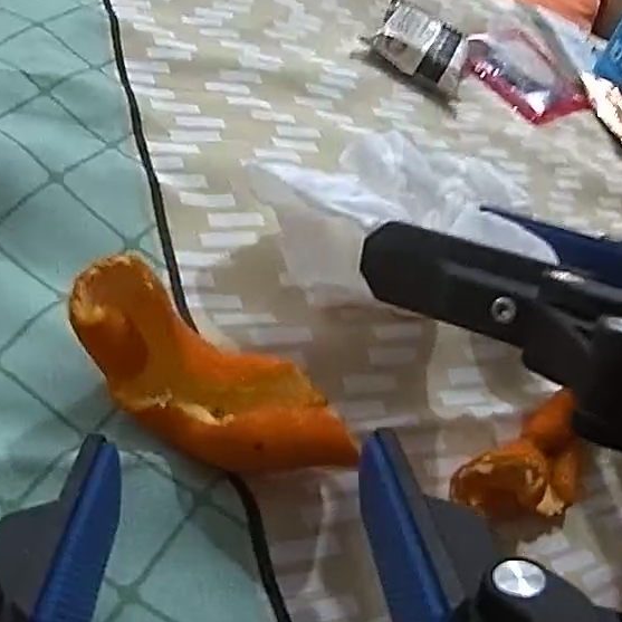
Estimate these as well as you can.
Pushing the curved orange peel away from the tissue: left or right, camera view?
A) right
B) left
B) left
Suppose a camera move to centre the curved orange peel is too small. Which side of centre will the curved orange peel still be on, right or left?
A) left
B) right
A) left
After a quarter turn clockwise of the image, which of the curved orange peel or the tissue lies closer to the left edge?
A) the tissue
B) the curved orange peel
B) the curved orange peel
